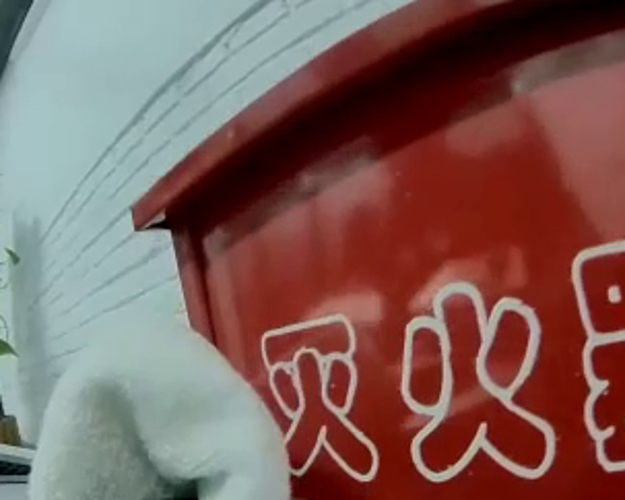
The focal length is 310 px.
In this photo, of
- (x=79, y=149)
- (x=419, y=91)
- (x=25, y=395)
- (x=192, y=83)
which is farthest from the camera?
(x=25, y=395)

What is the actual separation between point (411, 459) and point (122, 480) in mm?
98

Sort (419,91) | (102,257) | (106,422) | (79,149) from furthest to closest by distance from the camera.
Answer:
(79,149), (102,257), (419,91), (106,422)

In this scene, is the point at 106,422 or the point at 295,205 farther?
the point at 295,205

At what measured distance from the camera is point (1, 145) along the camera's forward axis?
153.7 centimetres

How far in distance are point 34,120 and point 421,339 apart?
67.81 inches

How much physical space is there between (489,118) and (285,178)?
82 mm

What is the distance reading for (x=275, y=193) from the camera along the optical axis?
0.144m

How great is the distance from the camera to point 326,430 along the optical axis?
0.368ft

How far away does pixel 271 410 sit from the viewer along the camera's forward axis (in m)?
0.127

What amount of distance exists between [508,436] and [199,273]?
0.157 meters

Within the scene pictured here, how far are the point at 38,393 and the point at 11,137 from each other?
1504 millimetres

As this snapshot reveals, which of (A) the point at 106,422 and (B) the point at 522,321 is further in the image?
(B) the point at 522,321

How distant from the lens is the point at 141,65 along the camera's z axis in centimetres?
63.7

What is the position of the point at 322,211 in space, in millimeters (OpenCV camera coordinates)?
(4, -15, 131)

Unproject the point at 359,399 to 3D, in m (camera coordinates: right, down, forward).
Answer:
(0.020, 0.055, 0.109)

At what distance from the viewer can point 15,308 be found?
1.106 m

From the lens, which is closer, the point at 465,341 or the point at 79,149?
the point at 465,341

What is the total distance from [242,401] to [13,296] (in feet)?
5.905

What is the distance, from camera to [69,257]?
29.98 inches

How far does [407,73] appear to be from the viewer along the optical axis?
0.119 meters

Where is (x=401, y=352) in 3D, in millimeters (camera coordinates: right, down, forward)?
(32, 34, 106)

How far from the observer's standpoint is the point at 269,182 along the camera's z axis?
14.6 cm
